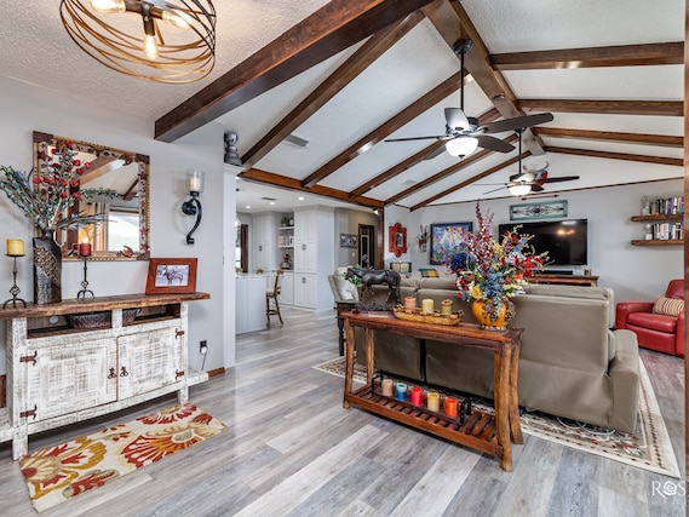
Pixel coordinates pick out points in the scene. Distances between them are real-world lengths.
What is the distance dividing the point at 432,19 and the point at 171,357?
3.42 metres

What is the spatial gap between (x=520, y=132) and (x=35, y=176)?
229 inches

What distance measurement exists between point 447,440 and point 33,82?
391cm

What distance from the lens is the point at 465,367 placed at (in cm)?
286

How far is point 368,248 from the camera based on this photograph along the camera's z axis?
923 cm

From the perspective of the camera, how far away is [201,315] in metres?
3.29

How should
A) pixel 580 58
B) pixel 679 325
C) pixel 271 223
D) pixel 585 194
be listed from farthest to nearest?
pixel 271 223
pixel 585 194
pixel 679 325
pixel 580 58

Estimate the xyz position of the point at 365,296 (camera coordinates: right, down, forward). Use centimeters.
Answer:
(21, 40, 352)

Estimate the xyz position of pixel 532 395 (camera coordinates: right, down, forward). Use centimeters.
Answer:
(143, 105, 259)

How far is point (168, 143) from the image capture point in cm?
304

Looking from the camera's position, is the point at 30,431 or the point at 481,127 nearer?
the point at 30,431

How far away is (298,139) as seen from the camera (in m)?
4.44

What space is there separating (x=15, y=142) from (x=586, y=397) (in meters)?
4.44

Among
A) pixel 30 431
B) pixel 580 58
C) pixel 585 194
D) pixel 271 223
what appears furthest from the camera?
pixel 271 223

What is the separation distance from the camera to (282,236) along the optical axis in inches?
335

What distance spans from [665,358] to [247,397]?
4.87 m

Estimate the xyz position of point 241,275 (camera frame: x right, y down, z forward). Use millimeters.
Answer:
(-1742, 283, 5453)

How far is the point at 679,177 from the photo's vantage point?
18.8 ft

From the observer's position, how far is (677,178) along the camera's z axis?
5.85m

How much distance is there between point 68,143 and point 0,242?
865 millimetres

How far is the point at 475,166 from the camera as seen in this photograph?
703 centimetres

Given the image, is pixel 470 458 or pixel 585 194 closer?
pixel 470 458

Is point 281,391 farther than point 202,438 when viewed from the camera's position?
Yes
